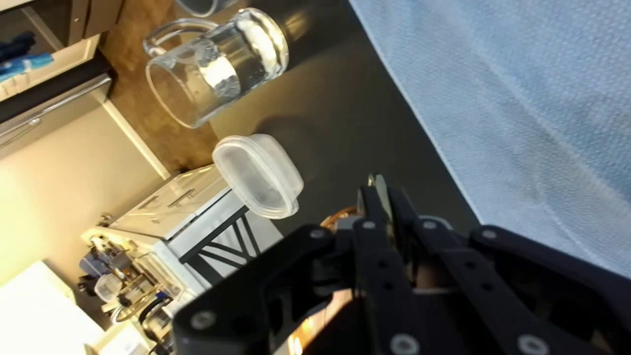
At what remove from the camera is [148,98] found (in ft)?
10.13

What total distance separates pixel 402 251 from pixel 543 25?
23.4 cm

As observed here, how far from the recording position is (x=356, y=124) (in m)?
0.48

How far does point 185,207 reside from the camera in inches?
68.34

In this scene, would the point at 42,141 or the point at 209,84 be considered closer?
the point at 209,84

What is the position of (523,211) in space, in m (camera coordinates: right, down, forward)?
(0.221, 0.036, 0.390)

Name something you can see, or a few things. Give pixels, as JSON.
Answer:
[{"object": "cup", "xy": [315, 315]}]

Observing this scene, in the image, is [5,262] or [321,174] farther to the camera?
[5,262]

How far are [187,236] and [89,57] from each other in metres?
2.36

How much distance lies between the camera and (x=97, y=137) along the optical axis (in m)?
3.63

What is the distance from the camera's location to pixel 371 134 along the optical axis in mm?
471

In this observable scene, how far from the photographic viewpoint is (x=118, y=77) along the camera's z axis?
3218 millimetres

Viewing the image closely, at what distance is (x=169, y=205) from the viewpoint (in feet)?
6.83

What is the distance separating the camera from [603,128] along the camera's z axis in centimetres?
28.8

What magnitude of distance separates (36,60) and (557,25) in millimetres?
2668

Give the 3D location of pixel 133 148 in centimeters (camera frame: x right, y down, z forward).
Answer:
(-193.5, -31.1, 381.0)

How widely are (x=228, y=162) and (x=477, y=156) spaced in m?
0.47

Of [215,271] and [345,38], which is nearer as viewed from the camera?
[345,38]
